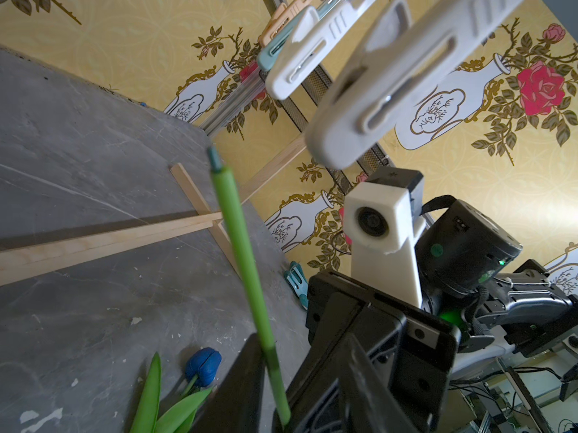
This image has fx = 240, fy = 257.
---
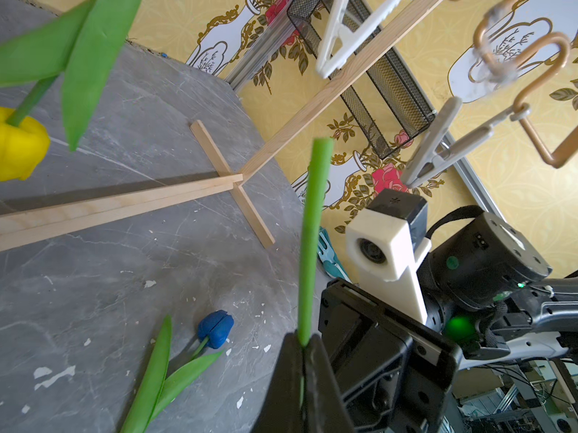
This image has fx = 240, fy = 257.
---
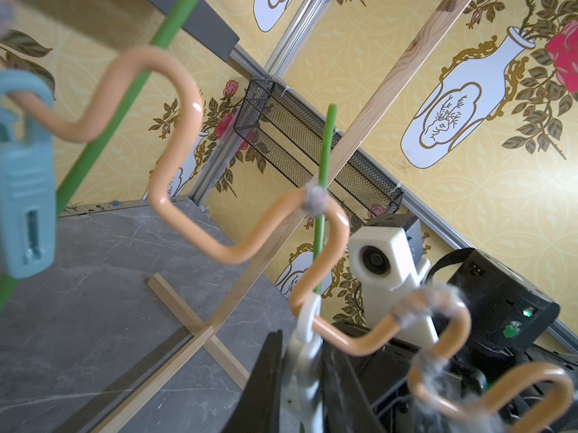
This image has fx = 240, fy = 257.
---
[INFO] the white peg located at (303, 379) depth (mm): 79
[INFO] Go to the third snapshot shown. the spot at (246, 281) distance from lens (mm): 375
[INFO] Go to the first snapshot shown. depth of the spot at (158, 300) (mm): 323
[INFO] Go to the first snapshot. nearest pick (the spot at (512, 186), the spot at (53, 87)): spot at (53, 87)
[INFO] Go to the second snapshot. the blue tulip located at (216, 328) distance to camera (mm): 291
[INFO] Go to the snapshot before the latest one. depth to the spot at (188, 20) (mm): 533
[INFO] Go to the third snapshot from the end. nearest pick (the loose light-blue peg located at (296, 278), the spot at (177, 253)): spot at (177, 253)
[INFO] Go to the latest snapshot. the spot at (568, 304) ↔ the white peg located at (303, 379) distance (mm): 777
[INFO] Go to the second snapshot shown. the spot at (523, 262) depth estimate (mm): 154
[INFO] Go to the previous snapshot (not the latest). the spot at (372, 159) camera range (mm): 689
